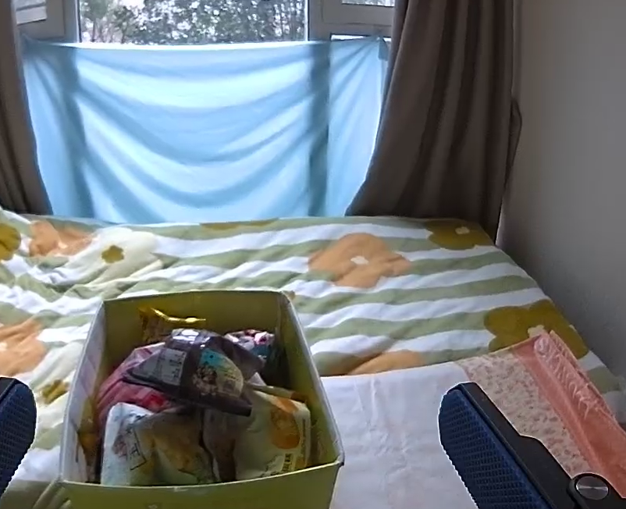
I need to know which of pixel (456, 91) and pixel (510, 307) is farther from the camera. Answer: pixel (456, 91)
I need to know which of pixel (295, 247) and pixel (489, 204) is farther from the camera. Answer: pixel (489, 204)
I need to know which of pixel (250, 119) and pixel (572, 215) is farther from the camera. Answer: pixel (250, 119)
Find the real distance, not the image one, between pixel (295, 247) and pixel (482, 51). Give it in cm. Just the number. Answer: 98
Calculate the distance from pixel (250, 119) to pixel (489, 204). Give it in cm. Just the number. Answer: 95
